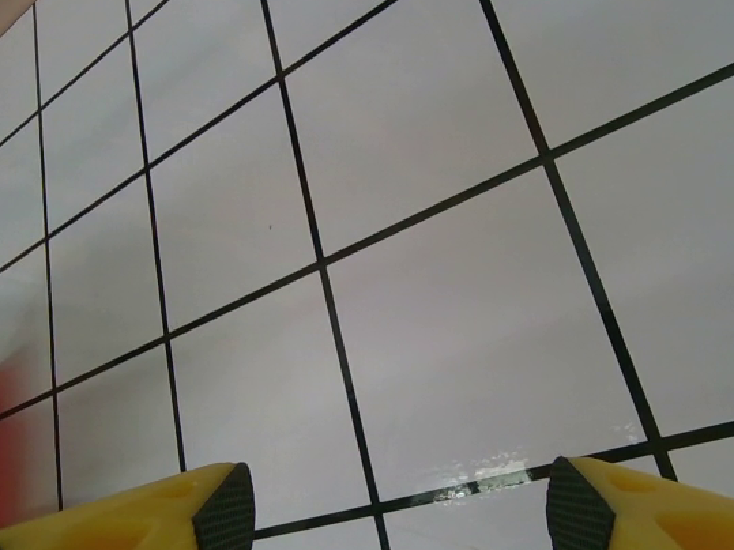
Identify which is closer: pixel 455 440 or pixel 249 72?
pixel 455 440

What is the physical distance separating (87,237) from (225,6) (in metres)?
0.155

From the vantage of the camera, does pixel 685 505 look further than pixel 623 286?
No

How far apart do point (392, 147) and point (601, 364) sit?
0.117 m

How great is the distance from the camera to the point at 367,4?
0.800 feet

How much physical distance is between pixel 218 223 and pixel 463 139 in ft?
0.426

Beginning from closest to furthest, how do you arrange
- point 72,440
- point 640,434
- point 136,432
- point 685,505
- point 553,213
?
point 685,505
point 640,434
point 553,213
point 136,432
point 72,440

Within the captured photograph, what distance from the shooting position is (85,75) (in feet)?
1.187

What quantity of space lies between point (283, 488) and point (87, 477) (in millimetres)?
135

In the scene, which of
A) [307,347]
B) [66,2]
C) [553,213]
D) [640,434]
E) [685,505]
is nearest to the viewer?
[685,505]

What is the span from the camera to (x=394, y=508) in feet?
0.635

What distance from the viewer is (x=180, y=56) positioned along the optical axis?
1.016ft

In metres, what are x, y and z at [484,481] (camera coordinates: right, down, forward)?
(0.040, 0.070, 0.178)

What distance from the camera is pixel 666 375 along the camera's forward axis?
6.12 inches

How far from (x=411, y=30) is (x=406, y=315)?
0.121m

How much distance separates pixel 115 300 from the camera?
0.303m

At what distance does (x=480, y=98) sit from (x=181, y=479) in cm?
17.3

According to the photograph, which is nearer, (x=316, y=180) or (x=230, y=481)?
(x=230, y=481)

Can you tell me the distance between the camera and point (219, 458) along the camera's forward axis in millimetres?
242

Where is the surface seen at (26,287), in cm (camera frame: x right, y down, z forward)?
(-22.0, 0.9, 35.4)

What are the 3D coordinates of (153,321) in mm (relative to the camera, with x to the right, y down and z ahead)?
(-111, 24, 282)

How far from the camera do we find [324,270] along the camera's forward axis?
229 mm

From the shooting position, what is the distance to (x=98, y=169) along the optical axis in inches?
13.15
